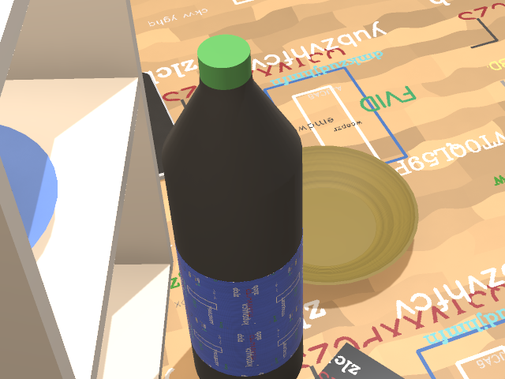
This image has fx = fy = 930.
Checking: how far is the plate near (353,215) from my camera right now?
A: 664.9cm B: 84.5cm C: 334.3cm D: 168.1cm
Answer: B
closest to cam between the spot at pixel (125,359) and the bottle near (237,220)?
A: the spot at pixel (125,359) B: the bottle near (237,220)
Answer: B
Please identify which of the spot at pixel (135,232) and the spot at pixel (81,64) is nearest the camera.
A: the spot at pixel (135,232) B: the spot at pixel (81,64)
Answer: B
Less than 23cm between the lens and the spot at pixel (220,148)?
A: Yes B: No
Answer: B
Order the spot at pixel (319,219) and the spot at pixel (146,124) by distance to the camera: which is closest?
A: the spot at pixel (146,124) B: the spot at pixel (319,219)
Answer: A
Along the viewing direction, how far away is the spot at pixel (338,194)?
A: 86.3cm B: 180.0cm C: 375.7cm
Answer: A
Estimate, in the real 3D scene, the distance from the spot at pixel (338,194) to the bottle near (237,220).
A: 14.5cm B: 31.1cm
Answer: B
